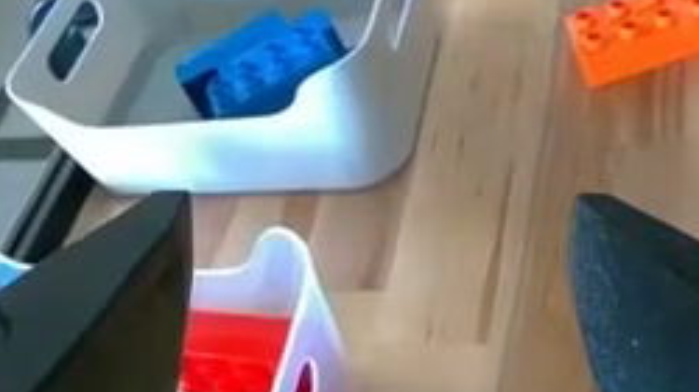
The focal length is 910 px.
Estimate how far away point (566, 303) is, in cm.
33.8
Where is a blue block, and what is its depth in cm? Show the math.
Pixel: (255, 88)
Endpoints: (212, 112), (336, 37)
Size in pixels = sqrt((336 - 212)**2 + (112 - 37)**2) = 145 px
Physical size ~ 7.1 cm
Depth = focal length * physical size / size in pixels = 910 * 7.1 / 145 = 44.6 cm
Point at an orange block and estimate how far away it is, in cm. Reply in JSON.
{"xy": [658, 26], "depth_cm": 39.4}
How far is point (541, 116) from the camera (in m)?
0.409
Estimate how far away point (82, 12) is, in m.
0.506
